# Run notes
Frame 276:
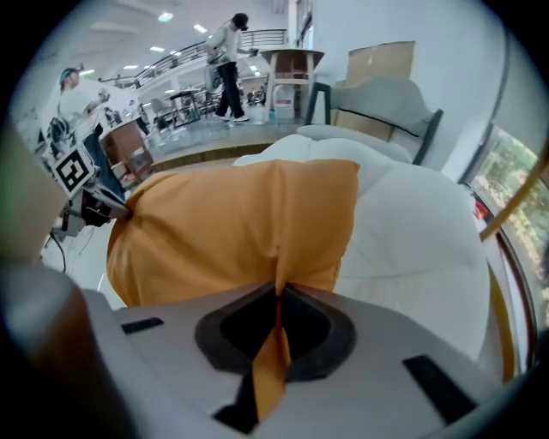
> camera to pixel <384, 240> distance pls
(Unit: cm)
20.3
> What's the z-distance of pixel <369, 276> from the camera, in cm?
20.5
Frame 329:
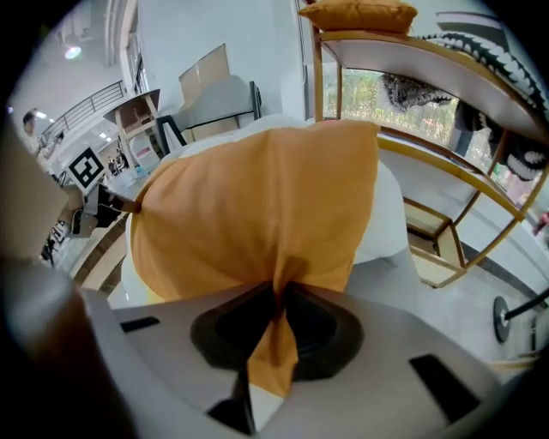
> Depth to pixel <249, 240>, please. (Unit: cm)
10.6
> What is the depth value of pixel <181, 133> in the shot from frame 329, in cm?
54.4
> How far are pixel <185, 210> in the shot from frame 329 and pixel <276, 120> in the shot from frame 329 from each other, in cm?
30.0
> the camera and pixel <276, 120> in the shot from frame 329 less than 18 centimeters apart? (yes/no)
No.
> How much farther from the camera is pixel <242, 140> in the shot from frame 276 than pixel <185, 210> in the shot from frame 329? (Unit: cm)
100.9
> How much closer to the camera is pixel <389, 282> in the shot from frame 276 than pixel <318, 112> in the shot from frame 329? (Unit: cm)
7.4
